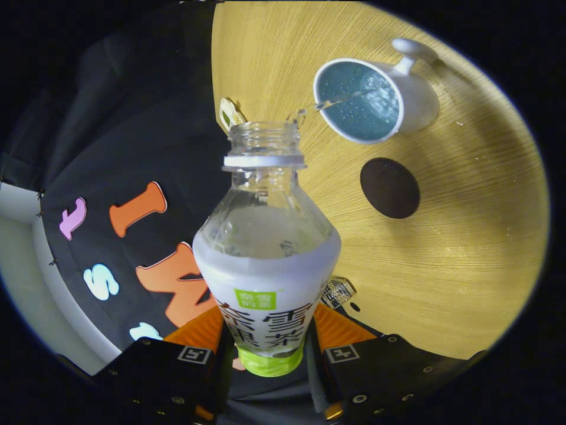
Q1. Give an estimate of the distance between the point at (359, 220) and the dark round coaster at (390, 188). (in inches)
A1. 4.6

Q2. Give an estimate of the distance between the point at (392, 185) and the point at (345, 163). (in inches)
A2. 3.6

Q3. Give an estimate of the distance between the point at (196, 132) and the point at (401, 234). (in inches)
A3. 35.5

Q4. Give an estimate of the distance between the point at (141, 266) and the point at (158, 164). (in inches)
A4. 20.3

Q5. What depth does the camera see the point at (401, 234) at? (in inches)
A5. 10.3

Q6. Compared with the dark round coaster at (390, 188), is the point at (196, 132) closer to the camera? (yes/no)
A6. No.

